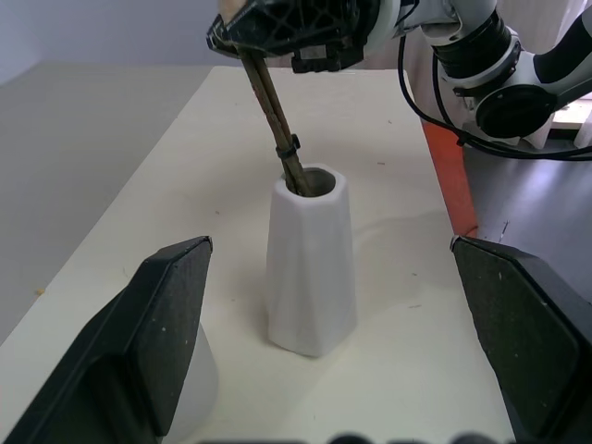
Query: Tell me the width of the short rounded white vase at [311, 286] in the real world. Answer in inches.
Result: Close to 2.2 inches.
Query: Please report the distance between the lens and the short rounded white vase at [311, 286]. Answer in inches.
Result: I'd say 9.0 inches.
